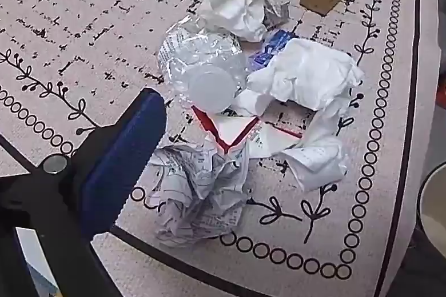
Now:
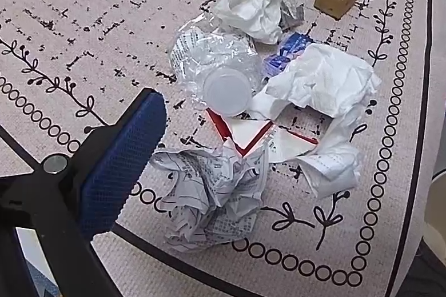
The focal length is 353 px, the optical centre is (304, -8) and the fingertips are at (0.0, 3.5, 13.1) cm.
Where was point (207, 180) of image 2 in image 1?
[190, 174]
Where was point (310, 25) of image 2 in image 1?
[296, 23]
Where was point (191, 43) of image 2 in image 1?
[177, 43]
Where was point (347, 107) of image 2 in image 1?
[328, 99]
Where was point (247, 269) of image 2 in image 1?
[235, 263]
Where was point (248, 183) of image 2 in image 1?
[230, 175]
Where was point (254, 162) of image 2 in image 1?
[236, 155]
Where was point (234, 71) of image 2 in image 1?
[218, 69]
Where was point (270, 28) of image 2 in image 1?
[254, 26]
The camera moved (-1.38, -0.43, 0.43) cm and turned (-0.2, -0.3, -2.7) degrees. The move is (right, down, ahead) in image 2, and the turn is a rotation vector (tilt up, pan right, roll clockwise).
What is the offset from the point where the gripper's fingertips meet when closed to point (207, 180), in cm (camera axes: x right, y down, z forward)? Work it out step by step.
In image 1: (190, 174)
Lens distortion: too large to triangulate
Estimated depth ≈ 15.4 cm
Right of the camera ≈ -4.9 cm
Down from the camera ≈ 9.4 cm
From the fingertips = (right, down, depth) − fingertips = (-4.9, 9.4, 15.4) − (0.0, 3.5, 13.1) = (-4.9, 5.9, 2.3) cm
Would the fingertips close on that exact spot? no
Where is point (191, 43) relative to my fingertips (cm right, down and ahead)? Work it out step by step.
In image 1: (177, 43)
Lens distortion: too large to triangulate
Estimated depth ≈ 27.2 cm
Right of the camera ≈ -9.1 cm
Down from the camera ≈ 4.1 cm
From the fingertips = (right, down, depth) − fingertips = (-9.1, 4.1, 27.2) − (0.0, 3.5, 13.1) = (-9.1, 0.6, 14.1) cm
Would the fingertips close on that exact spot? no
